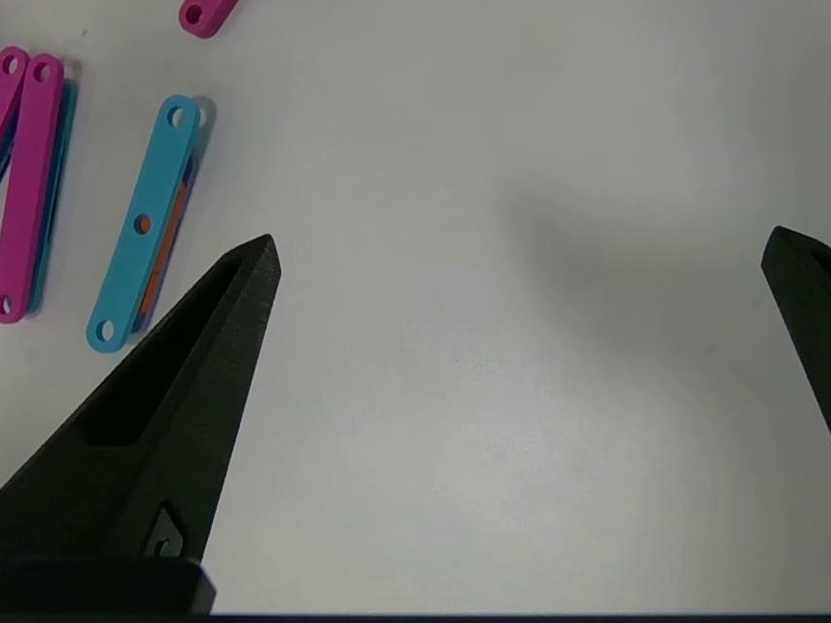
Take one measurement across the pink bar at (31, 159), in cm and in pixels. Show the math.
Actual size: about 12.8 cm
Endpoints: (7, 322), (47, 56)
Size in the image = sqrt((47 - 7)^2 + (322 - 56)^2) = 269 px
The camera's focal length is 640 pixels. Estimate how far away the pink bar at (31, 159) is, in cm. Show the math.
Depth = focal length * actual size / size in the image = 640 * 12.8 / 269 = 30.5 cm
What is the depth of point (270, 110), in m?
0.281
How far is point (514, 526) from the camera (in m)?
0.240
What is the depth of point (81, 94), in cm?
30.9
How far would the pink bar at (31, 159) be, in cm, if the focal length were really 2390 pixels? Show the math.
Depth = focal length * actual size / size in the image = 2390 * 12.8 / 269 = 113.7 cm
